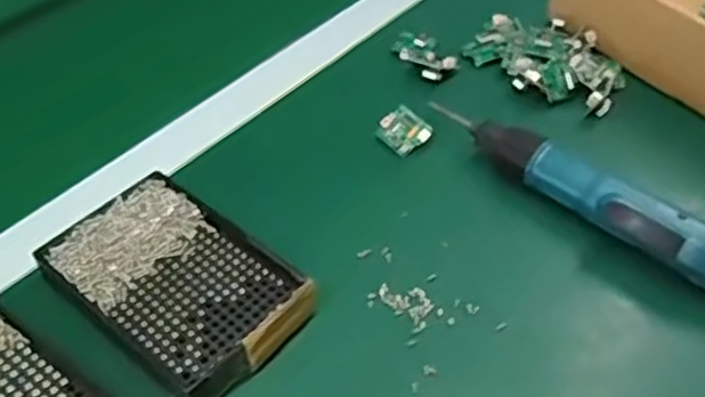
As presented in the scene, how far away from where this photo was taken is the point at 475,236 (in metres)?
0.457

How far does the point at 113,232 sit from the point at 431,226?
190 mm

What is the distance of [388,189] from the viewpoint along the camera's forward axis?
49.4 cm

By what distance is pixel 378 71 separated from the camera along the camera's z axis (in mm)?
581

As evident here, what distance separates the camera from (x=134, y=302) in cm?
41.8

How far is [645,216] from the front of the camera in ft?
1.387

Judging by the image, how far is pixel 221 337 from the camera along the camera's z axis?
0.404m

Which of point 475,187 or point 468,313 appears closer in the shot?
point 468,313

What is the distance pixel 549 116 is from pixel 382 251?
18.3 centimetres

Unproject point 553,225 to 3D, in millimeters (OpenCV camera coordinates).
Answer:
(126, 17, 457)

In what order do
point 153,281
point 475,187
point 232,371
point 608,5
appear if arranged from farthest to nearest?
point 608,5 > point 475,187 > point 153,281 > point 232,371

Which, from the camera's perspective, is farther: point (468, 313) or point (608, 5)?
point (608, 5)

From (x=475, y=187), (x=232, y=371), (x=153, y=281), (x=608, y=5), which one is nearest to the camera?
(x=232, y=371)

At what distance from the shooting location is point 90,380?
1.285 feet

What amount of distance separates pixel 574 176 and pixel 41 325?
1.048 ft

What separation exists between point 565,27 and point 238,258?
1.086 feet

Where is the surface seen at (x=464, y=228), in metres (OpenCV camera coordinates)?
(0.071, 0.019, 0.462)

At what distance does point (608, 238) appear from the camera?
0.447 metres

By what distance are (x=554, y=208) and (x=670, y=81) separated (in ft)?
0.539

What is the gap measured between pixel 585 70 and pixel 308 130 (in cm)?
21.2

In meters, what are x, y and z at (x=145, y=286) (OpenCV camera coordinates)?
(-0.115, 0.049, 0.426)

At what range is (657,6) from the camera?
0.514 metres
